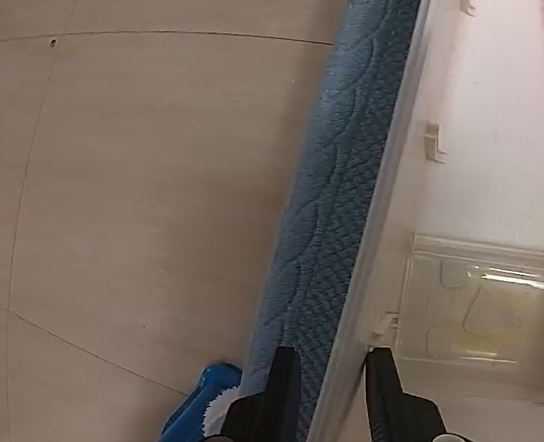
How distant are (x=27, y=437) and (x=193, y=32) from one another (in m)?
1.280

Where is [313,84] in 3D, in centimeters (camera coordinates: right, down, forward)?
(8.1, -28.8, 89.3)

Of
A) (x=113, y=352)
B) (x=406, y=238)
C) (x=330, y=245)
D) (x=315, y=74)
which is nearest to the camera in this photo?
(x=406, y=238)

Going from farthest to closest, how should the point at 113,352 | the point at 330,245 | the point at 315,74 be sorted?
the point at 113,352 → the point at 315,74 → the point at 330,245

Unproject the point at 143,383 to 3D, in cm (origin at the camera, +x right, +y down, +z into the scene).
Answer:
(-32.2, 38.5, 98.8)

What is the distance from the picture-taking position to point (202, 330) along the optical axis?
3.087 ft

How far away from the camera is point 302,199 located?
0.167 m

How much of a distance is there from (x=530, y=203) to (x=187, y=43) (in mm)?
1004

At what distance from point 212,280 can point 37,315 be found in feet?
1.910

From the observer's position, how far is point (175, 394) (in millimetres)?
959

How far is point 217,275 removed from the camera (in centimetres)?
93.4

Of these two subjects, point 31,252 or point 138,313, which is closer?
point 138,313

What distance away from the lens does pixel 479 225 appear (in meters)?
0.136

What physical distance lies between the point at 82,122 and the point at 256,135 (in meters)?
0.501

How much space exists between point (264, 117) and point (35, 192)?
693mm

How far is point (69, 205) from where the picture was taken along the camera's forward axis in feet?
3.519

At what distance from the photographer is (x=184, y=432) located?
78.4cm

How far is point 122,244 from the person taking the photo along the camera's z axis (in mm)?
1014

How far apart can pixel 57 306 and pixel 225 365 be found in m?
0.520

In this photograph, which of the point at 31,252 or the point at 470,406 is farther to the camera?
the point at 31,252

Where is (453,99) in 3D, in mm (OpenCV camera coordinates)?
(62, -43, 140)

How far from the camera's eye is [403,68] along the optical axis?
0.500ft

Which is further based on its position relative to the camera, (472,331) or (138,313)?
(138,313)
